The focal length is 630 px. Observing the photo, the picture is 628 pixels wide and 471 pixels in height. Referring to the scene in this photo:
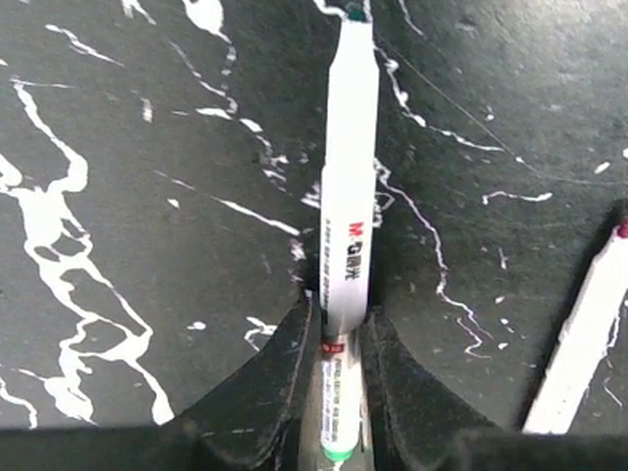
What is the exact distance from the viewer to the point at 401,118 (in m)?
0.113

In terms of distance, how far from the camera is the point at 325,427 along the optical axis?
6.33 inches

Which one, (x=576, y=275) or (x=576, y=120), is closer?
(x=576, y=120)

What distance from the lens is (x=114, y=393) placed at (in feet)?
0.603

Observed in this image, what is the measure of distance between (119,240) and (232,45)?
0.056 metres

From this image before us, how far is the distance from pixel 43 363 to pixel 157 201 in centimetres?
7.4

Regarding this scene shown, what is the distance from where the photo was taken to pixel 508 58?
0.338 feet

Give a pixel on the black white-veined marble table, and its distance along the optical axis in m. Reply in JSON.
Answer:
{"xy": [42, 37], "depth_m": 0.111}

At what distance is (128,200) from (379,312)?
0.189 ft

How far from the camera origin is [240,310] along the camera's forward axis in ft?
0.504

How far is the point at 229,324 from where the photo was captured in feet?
0.516

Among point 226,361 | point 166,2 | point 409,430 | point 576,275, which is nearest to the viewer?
point 409,430

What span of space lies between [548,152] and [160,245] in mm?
84

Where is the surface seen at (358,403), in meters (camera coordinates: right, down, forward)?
(0.011, 0.042, 0.159)

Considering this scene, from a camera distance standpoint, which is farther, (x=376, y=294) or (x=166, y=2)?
(x=376, y=294)

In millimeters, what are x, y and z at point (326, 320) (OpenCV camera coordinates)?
(3, 19, 139)

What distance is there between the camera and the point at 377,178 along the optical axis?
0.402 ft

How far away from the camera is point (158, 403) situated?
185 millimetres
